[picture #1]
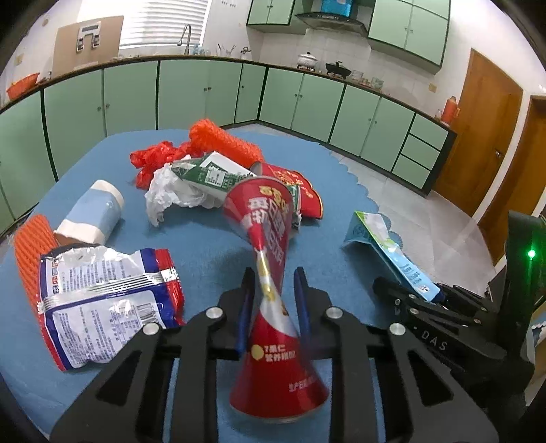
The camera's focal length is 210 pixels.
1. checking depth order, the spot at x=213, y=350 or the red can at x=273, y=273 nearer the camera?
spot at x=213, y=350
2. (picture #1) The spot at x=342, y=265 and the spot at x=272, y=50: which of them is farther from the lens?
spot at x=272, y=50
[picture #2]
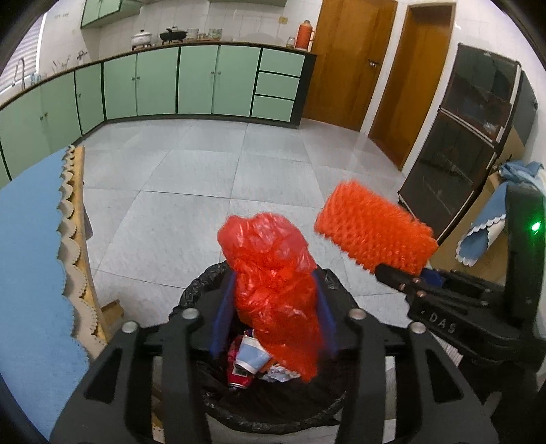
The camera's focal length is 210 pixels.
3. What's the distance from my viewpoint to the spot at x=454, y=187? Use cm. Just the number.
81
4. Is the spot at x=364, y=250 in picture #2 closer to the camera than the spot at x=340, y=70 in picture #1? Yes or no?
Yes
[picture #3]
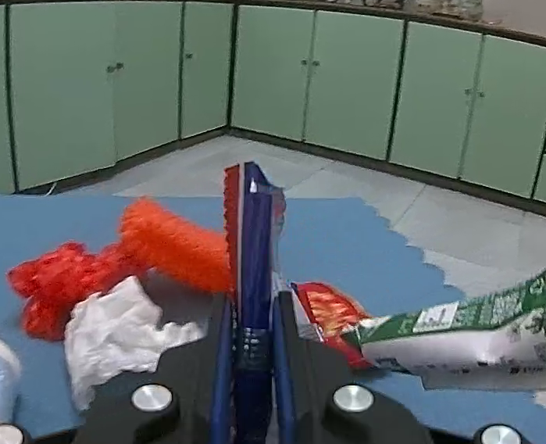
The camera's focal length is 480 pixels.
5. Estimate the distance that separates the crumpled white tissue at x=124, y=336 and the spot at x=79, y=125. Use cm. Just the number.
166
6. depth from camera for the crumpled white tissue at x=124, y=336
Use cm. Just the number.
28
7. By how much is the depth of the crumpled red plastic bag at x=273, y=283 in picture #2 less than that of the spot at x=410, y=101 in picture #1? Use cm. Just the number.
159
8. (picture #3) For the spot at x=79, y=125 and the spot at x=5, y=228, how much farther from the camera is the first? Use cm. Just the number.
129
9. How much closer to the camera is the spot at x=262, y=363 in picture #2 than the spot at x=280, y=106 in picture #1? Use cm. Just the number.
173
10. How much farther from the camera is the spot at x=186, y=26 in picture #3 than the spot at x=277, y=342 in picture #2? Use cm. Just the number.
199
